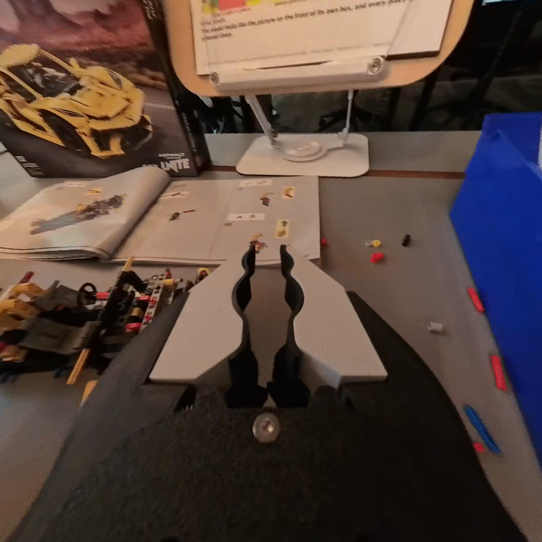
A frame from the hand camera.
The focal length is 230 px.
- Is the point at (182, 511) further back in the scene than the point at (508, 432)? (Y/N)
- N.
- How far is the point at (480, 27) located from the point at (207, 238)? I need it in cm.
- approx 232.9 cm
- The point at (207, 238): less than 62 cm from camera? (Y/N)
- Y.
